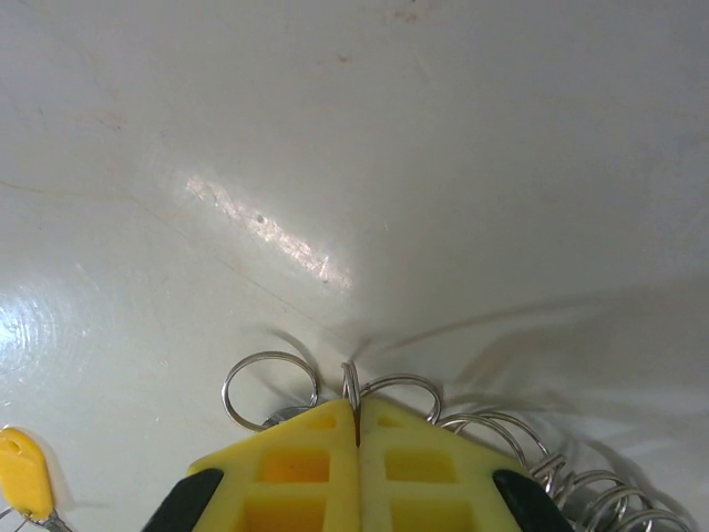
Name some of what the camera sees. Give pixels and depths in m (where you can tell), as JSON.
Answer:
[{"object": "thin wire ring", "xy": [351, 382]}, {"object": "yellow tag", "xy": [24, 471], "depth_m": 0.169}]

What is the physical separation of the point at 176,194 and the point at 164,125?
0.048ft

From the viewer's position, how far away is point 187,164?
92 mm

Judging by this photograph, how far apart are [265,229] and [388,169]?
3.0 cm

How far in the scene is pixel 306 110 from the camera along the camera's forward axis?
80 millimetres

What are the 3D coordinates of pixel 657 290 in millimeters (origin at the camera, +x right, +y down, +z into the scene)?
(54, 4, 77)

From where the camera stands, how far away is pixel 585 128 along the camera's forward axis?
69mm

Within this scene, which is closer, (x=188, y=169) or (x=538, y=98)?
(x=538, y=98)

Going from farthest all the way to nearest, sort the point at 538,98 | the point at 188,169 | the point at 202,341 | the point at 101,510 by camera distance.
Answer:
the point at 101,510, the point at 202,341, the point at 188,169, the point at 538,98

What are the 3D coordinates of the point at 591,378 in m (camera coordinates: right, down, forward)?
(0.048, 0.023, 0.088)

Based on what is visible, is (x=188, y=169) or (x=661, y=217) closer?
(x=661, y=217)

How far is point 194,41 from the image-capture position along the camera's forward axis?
3.16 inches

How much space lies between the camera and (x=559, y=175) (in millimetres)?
73

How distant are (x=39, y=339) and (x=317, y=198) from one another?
10.7 centimetres

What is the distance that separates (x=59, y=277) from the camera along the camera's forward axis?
11.9 cm

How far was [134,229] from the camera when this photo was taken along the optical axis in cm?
10.4

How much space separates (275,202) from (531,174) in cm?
4.9

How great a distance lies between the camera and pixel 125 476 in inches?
6.08
